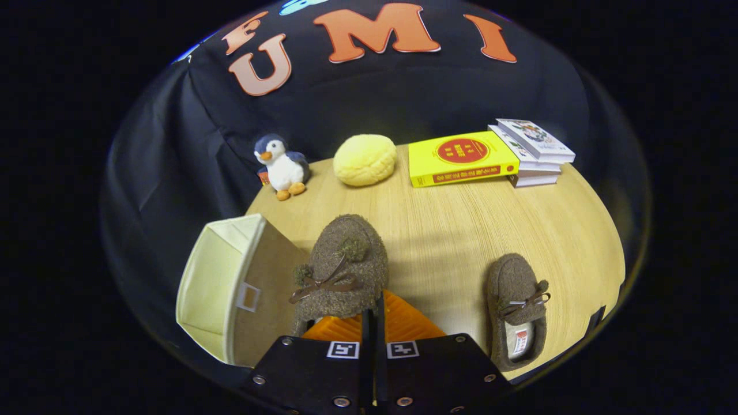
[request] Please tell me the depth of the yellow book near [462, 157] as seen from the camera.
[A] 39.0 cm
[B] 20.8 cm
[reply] A
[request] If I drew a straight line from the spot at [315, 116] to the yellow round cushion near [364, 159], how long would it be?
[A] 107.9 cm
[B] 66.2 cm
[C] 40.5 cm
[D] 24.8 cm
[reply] C
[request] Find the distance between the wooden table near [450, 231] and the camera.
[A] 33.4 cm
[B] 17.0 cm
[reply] A
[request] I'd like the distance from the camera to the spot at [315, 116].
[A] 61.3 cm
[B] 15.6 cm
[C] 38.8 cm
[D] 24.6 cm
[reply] A
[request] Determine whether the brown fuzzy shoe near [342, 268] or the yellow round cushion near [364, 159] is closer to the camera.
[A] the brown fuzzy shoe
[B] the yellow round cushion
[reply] A
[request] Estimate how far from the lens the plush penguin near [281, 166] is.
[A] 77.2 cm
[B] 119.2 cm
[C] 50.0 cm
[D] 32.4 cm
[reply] C
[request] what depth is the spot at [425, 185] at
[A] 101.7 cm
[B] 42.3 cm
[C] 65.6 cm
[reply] B
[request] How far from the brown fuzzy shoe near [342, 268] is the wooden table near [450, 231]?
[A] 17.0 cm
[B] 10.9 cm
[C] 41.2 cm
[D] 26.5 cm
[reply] D
